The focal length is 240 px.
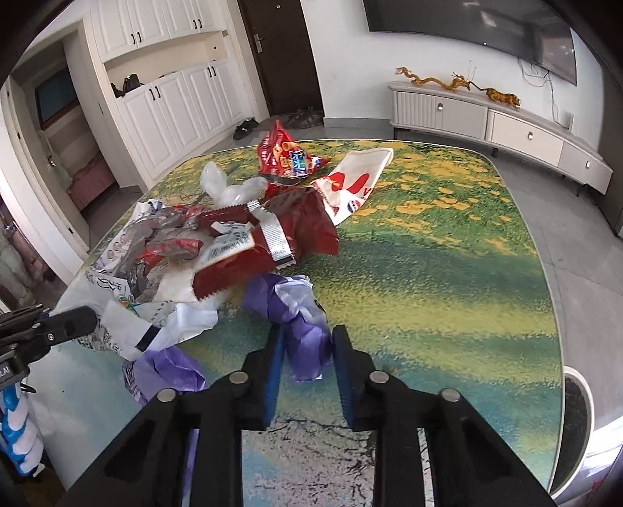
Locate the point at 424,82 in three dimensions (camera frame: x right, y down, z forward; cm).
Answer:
(75.1, -121.4, 103.8)

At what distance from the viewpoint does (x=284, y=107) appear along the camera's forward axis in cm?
230.7

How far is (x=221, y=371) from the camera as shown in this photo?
133 mm

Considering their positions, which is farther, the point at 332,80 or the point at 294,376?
the point at 332,80

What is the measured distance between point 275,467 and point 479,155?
0.412 meters

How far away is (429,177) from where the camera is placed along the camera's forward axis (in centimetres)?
22.7

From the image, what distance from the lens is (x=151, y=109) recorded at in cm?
131.6

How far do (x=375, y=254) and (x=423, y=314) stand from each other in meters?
0.058

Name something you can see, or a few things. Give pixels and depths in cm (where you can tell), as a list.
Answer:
- red chip bag (286,156): 24.6 cm
- white-red paper bag (358,179): 21.2 cm
- round bin (580,421)
- crumpled purple plastic bag (300,324): 11.1 cm
- dark red snack wrapper (265,241): 12.7 cm

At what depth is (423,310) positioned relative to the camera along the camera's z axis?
133mm

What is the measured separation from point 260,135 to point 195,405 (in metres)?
2.336

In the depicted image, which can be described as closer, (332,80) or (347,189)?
(347,189)

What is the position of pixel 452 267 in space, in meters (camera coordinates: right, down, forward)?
(0.103, -0.003, 0.148)

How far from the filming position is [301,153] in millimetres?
245

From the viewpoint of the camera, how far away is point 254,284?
0.133 m

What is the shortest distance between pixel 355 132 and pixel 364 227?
172.7 centimetres

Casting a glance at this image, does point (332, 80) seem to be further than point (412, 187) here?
Yes

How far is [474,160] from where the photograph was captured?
0.244 m
